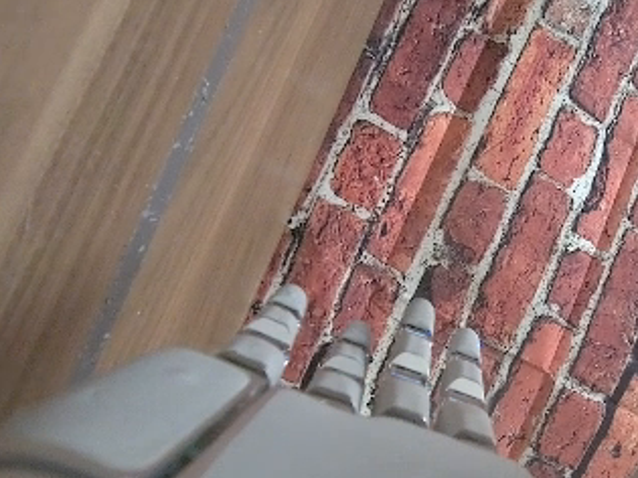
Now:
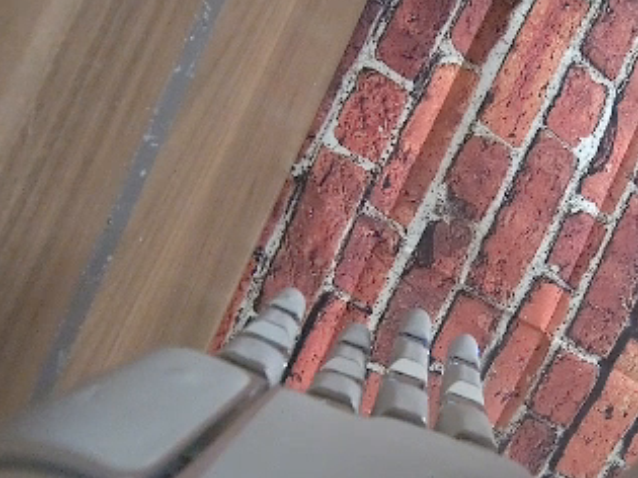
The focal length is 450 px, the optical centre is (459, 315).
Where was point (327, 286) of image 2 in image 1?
[326, 337]
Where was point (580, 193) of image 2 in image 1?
[576, 232]
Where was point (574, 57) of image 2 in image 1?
[563, 101]
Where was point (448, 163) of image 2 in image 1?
[444, 208]
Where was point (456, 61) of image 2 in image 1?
[448, 110]
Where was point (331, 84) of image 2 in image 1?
[326, 137]
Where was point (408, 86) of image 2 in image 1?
[402, 136]
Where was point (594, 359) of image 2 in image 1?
[599, 397]
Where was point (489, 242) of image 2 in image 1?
[488, 284]
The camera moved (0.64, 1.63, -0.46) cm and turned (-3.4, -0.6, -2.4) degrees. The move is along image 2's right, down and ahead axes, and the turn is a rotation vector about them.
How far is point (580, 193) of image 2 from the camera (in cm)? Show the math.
Same point in image 1: (576, 232)
Lens distortion: small, but non-square pixels can throw off triangulation
Depth by eye ≈ 53.7 cm
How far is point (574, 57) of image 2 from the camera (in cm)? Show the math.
Same point in image 1: (563, 101)
Lens distortion: small, but non-square pixels can throw off triangulation
Depth by eye ≈ 52.5 cm
